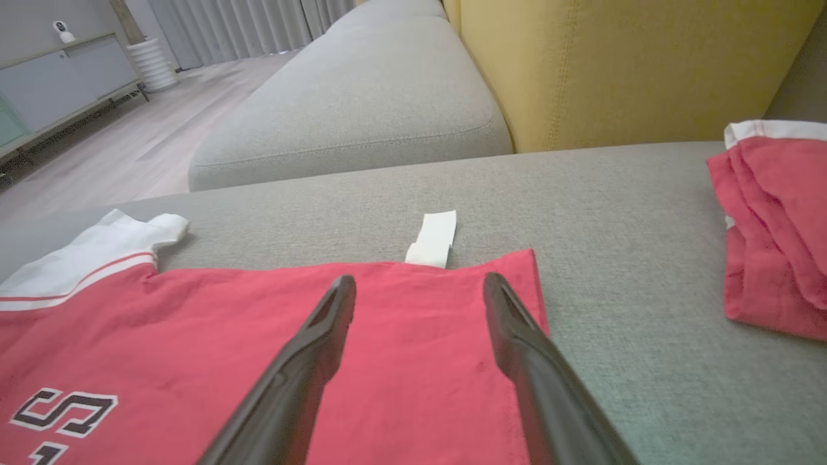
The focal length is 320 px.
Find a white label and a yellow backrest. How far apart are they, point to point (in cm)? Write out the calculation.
White label: pixel (434, 238), depth ≈ 22.4 cm
Yellow backrest: pixel (614, 64), depth ≈ 35.7 cm
Gap in the image plane ≈ 30.1 cm
Depth gap = 35.7 - 22.4 = 13.3 cm
Total distance = sqrt(gap in the image plane^2 + depth gap^2) = sqrt(30.1^2 + 13.3^2) = 32.9 cm
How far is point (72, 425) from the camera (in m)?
0.16
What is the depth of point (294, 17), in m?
3.04
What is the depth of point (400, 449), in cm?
12.7
